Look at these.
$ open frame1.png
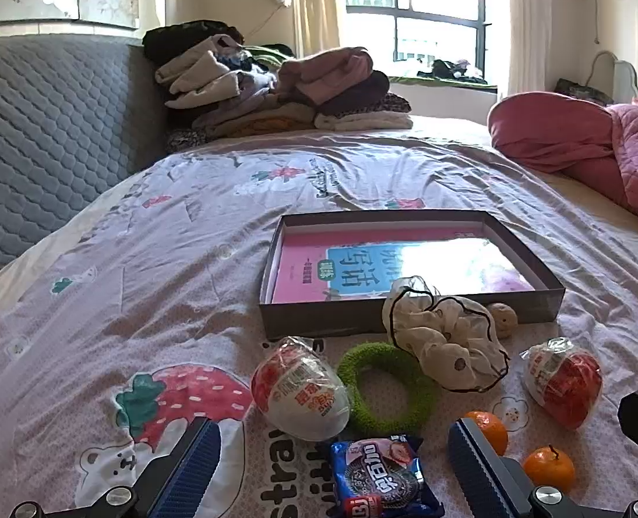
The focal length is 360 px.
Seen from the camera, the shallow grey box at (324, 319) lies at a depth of 310 millimetres.
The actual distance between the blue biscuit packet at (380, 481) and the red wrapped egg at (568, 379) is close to 148 millimetres.
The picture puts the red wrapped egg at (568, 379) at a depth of 193 millimetres.
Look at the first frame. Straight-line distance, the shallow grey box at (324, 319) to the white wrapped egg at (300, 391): 112 millimetres.
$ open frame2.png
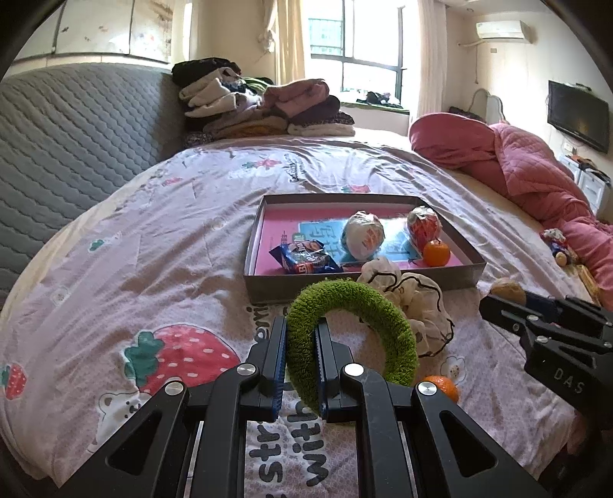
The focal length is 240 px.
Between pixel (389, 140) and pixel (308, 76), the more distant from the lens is pixel (308, 76).
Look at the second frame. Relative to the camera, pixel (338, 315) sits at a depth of 228 millimetres.
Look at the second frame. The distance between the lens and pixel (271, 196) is 410 millimetres.
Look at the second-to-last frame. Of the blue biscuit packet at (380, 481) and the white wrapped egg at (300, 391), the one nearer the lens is the blue biscuit packet.
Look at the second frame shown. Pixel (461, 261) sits 286 millimetres from the camera.
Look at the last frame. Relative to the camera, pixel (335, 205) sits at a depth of 422 millimetres.
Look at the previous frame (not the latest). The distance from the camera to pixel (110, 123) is 979 millimetres.
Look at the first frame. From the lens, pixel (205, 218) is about 580 millimetres away.
